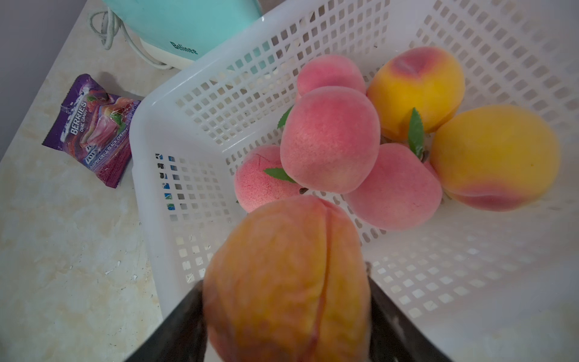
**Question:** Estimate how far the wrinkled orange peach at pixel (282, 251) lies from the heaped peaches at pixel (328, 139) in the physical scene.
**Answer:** Just about 8 cm.

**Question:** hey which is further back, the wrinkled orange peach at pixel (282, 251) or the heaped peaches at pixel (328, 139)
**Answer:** That would be the heaped peaches.

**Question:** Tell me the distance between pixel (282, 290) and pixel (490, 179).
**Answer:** 18 cm or so.

